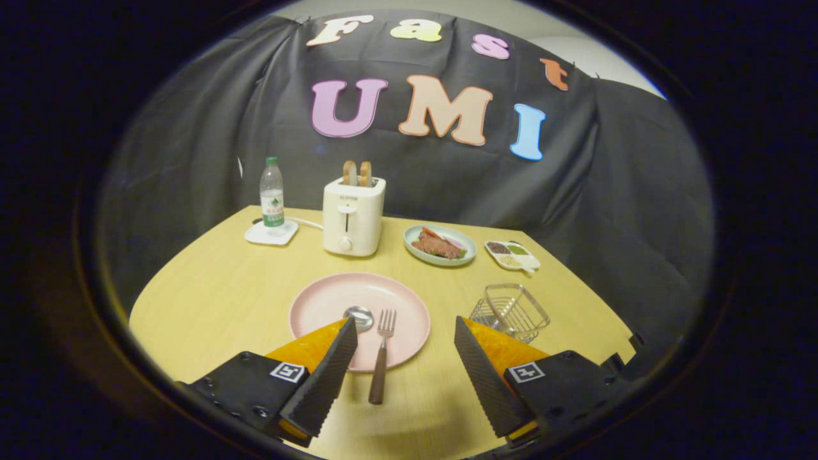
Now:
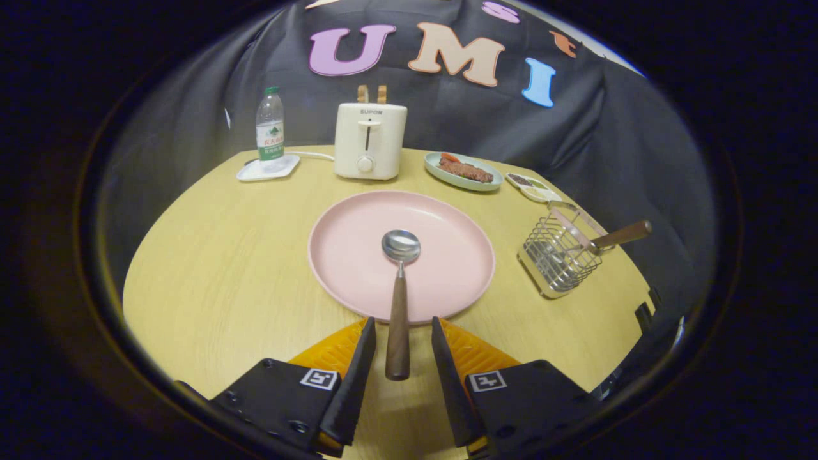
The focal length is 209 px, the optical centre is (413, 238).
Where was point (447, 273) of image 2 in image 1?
[390, 343]
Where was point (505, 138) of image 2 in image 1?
[493, 200]
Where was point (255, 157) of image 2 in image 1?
[262, 218]
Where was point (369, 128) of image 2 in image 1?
[347, 213]
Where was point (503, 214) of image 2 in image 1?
[467, 288]
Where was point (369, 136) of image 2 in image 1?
[348, 220]
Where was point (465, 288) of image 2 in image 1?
[401, 356]
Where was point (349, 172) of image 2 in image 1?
[334, 249]
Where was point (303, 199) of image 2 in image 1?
[294, 270]
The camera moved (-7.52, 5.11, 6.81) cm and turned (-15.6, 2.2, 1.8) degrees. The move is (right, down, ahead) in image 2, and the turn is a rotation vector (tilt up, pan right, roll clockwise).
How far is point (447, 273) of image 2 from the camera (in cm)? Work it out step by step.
Match in image 1: (390, 343)
Lens distortion: too large to triangulate
Estimated depth ≈ 22.4 cm
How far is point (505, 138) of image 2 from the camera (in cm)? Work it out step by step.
Match in image 1: (493, 200)
Lens distortion: too large to triangulate
Estimated depth ≈ 71.8 cm
